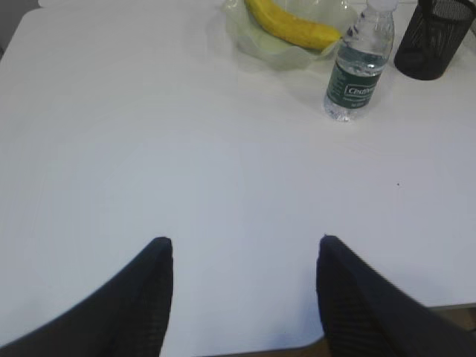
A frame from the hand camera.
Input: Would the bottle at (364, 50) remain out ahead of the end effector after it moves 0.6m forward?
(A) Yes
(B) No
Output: B
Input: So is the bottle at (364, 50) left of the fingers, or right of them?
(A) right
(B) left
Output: A
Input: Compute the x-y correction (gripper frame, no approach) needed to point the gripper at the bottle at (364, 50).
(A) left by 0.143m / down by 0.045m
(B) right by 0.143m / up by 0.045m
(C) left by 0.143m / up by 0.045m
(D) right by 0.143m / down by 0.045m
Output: B
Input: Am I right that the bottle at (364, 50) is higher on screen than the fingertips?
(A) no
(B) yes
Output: B
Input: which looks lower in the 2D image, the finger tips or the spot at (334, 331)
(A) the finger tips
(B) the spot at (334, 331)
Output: B
